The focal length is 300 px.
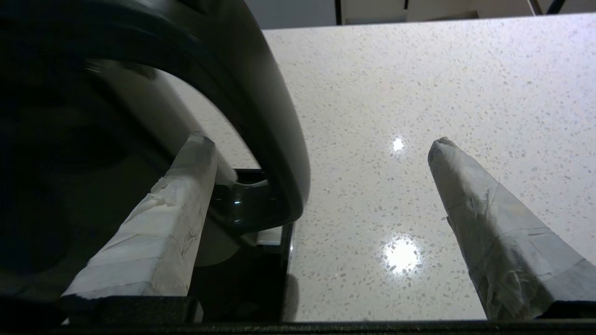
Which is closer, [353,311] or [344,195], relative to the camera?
[353,311]

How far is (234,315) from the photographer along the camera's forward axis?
0.236 meters

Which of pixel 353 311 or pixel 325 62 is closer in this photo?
pixel 353 311

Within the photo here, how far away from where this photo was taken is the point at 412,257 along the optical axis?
0.808 ft

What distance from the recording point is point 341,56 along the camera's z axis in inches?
15.73

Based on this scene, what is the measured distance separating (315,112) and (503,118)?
0.196 meters

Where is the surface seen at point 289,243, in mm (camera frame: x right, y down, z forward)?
(-8, 66, 266)

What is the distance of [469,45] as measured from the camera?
0.364m

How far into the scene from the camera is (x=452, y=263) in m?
0.238

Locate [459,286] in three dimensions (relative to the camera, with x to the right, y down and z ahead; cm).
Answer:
(12.4, 9.1, 22.8)

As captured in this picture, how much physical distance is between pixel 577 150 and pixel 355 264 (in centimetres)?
22.7

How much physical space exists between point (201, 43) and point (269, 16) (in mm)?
1684

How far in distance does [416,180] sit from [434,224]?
0.045 m

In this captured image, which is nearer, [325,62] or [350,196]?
[350,196]

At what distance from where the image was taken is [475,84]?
1.084 ft

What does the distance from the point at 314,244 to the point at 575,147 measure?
0.255m

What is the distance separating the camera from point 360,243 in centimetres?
26.1

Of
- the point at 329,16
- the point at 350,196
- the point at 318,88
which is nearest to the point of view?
the point at 350,196

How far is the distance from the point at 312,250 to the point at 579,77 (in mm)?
333

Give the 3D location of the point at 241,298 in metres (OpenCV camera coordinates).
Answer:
(-0.046, 0.105, 0.241)

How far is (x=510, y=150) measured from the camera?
0.280m

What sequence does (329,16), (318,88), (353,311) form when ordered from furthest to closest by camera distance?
(329,16), (318,88), (353,311)

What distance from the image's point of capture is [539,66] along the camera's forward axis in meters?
0.327
